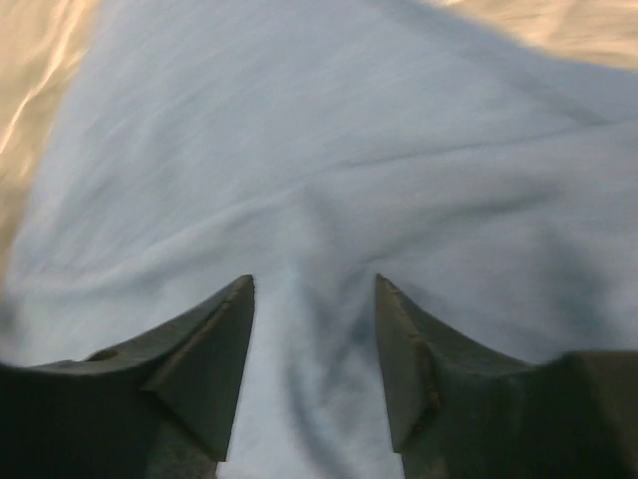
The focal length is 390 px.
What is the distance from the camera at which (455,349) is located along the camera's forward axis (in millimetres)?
80

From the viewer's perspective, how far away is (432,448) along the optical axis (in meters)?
0.070

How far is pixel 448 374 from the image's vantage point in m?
0.062

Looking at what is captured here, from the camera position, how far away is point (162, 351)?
0.077 meters

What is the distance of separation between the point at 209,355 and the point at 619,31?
1.029 ft

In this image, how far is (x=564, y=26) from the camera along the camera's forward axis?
0.837 feet

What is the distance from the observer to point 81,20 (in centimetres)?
29.4

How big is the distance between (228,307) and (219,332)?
10mm

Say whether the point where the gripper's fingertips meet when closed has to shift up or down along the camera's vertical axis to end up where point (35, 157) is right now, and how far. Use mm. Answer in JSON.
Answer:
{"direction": "up", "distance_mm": 83}

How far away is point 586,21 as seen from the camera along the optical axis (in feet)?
0.831

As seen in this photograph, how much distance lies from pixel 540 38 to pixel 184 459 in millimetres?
304

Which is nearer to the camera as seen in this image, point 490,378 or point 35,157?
point 490,378

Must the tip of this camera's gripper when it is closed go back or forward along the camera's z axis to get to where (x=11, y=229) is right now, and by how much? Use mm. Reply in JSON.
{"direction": "forward", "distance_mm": 171}

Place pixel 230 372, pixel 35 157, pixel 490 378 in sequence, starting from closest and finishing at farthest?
pixel 490 378 → pixel 230 372 → pixel 35 157

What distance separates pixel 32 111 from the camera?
307 millimetres

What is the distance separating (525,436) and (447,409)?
0.059ft

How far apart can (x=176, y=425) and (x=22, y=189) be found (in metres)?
0.333

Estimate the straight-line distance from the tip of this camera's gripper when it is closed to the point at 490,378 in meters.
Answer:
0.109

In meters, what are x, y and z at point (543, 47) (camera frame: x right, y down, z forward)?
(0.144, -0.126, 0.258)

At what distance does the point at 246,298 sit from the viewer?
5.35 inches

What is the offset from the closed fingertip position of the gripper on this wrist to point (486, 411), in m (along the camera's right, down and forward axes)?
(0.026, 0.004, -0.099)

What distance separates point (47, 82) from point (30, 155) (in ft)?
0.194

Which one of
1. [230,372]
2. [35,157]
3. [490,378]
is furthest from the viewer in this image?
[35,157]

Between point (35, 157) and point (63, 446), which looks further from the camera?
point (35, 157)

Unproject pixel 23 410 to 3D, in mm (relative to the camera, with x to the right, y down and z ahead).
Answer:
(-33, 19, 43)

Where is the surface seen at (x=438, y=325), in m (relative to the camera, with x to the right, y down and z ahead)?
(0.027, 0.022, 0.096)
